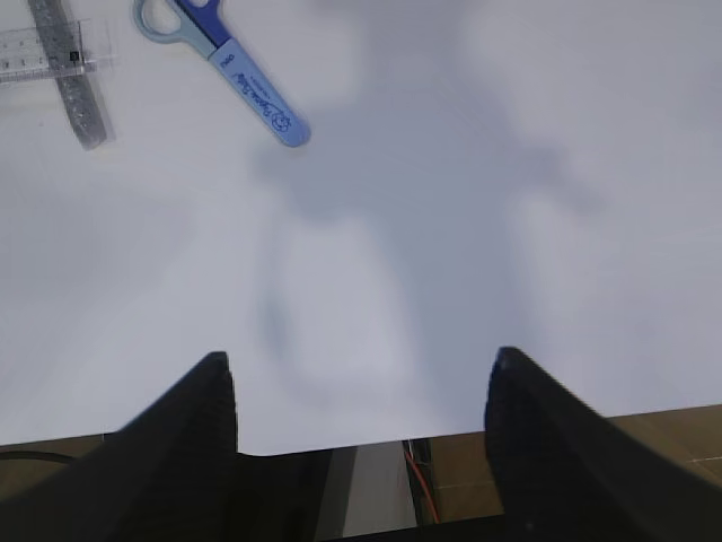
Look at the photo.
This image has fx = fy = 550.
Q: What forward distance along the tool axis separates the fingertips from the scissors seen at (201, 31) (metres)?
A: 0.237
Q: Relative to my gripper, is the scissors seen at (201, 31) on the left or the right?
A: left
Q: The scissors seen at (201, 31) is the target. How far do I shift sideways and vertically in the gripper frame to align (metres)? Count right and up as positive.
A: (-0.083, 0.055)
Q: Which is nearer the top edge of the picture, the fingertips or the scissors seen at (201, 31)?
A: the scissors seen at (201, 31)
